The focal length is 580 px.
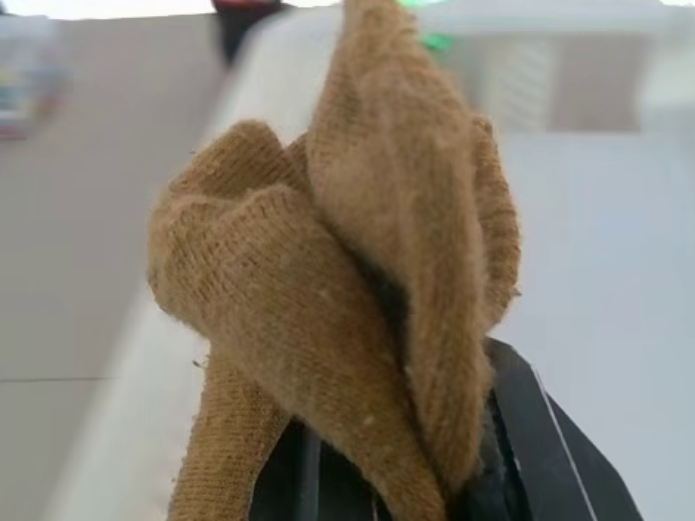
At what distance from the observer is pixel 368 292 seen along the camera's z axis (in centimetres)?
6.4

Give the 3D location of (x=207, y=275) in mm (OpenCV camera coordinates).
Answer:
(-16, 2, 65)

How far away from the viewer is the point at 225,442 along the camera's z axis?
0.255ft

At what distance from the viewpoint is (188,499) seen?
0.267 ft

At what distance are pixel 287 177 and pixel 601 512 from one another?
5.7 cm

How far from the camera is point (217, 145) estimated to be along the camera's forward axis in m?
0.085

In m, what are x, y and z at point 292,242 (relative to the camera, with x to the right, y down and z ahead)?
(-0.006, -0.002, 0.063)

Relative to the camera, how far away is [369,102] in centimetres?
6.3

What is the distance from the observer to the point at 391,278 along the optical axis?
62 millimetres

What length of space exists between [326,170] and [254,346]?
2.2 cm

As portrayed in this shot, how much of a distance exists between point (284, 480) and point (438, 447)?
0.017 m

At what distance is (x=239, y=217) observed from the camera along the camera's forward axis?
2.62 inches

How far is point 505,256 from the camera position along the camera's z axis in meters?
0.071

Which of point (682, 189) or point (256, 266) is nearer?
point (256, 266)

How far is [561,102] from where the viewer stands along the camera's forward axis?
1.033ft

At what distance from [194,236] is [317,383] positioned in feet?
0.076

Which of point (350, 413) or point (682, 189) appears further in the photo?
point (682, 189)

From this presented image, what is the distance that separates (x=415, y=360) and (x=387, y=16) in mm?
39

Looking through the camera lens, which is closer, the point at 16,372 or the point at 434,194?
the point at 434,194

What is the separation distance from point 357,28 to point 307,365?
3.9 cm

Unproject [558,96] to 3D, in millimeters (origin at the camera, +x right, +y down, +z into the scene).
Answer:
(112, -87, 313)
